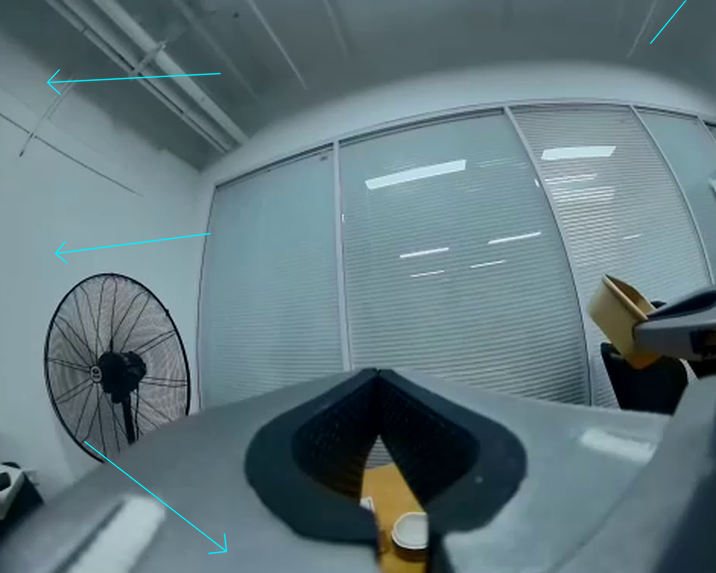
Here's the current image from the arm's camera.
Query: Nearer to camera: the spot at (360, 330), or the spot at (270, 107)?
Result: The spot at (360, 330).
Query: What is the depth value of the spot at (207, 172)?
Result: About 5 ft.
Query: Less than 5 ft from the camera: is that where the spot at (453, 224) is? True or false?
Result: True.
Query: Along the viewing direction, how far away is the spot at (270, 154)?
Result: About 5 ft.
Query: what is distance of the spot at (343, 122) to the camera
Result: About 4 ft.
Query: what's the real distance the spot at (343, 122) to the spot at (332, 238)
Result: About 3 ft.
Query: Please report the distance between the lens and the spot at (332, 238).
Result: About 4 ft.
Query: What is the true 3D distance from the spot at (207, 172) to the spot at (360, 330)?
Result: About 6 ft.
